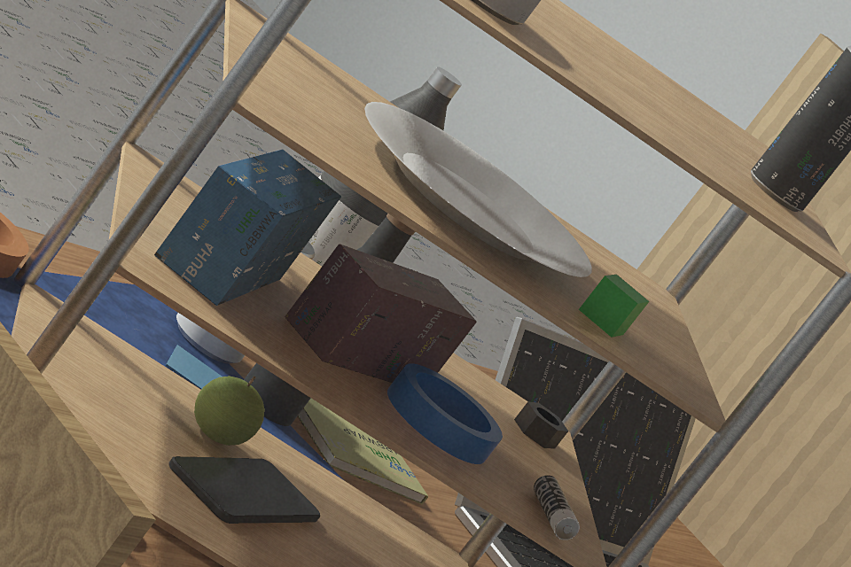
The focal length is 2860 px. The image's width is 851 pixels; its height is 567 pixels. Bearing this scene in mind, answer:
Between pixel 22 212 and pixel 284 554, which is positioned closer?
pixel 284 554

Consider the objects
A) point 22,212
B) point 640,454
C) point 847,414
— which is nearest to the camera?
point 640,454

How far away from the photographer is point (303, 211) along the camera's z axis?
7.461 ft

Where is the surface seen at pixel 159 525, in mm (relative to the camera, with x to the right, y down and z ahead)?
(-209, 190, 2243)

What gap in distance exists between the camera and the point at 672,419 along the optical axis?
2.93 m

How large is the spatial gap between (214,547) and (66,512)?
554 millimetres

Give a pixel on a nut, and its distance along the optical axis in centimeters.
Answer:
[541, 425], 247.3 centimeters

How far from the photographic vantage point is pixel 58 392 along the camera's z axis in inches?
91.62

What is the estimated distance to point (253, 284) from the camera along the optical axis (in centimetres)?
231.0

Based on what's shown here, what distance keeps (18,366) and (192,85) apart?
5.67m

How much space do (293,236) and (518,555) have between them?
1.728 ft

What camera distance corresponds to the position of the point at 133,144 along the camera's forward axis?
2461 millimetres

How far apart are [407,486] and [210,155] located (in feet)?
14.19

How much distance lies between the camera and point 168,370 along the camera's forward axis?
2.54 m

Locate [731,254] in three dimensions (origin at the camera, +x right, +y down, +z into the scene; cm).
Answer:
(34.7, -3.3, 323.8)

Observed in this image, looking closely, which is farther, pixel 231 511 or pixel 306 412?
pixel 306 412

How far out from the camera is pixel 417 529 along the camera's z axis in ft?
8.54

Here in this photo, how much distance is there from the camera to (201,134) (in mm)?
2128
